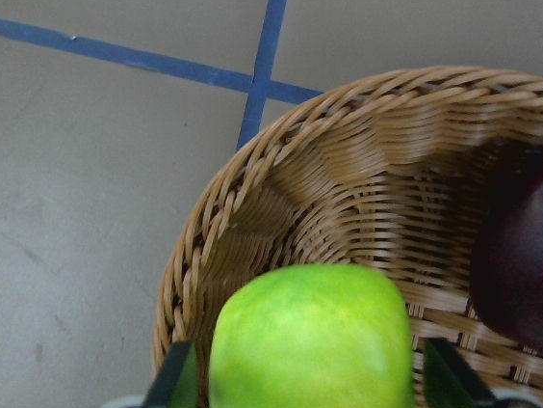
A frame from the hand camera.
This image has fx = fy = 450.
What is the depth separation between the spot at x=322, y=297 and the spot at x=164, y=157, the farther of the two? Roughly is fine.
3 inches

Is it the spot at x=146, y=209 or the spot at x=448, y=135 that's closer to the camera?
The spot at x=448, y=135

Between the spot at x=146, y=209 and the spot at x=245, y=194, how far is it? Roughly is fine.
4 inches

Find the depth of the spot at x=245, y=194. Roughly is fine.
7 inches

Tell me the distance from the viewpoint to the spot at x=330, y=120. Roughly is fine.
7 inches

Camera distance of the spot at x=174, y=136? Roughly is fine.
10 inches

